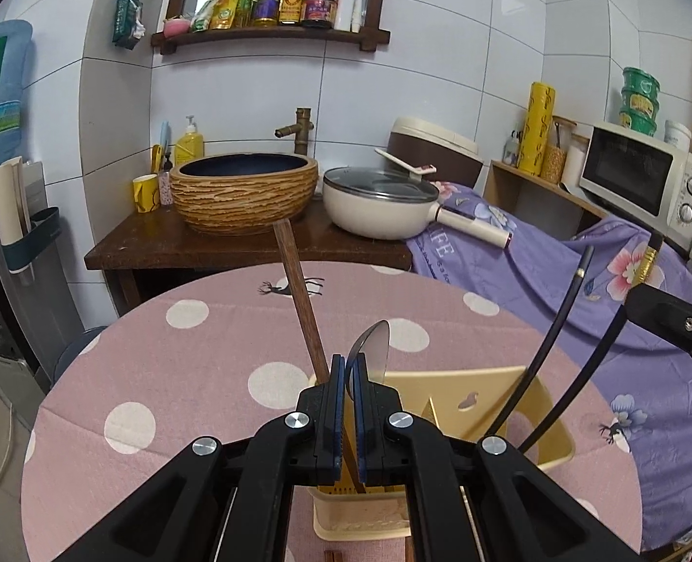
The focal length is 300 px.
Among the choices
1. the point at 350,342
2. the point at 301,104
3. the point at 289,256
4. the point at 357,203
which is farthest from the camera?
the point at 301,104

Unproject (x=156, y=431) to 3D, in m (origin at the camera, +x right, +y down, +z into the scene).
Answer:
(-0.199, 0.156, 0.237)

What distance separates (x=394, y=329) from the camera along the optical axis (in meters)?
0.423

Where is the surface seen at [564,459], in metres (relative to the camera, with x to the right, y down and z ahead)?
(0.117, 0.095, 0.106)

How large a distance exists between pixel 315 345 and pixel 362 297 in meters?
0.348

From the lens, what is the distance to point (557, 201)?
86.9 cm

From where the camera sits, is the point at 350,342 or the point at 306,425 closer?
the point at 306,425

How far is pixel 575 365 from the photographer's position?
36.8 cm

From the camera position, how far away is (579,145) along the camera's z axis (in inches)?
26.98

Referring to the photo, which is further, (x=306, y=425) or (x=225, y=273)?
(x=225, y=273)

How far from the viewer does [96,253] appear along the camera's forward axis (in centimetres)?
52.6

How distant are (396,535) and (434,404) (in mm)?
139

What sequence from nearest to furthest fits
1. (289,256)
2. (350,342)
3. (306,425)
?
(306,425), (289,256), (350,342)

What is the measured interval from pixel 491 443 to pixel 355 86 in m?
1.030

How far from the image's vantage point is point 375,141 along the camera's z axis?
0.946 m

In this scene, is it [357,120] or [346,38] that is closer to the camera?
[346,38]

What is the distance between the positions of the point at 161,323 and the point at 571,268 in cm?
86.5

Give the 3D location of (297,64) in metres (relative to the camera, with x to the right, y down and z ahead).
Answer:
(-0.158, -0.694, 0.765)

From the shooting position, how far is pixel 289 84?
0.799m

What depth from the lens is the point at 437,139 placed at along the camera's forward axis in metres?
0.750

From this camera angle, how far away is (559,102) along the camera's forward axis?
2.595ft

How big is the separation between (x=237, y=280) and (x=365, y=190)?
12.05 inches

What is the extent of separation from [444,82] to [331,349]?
3.268 ft
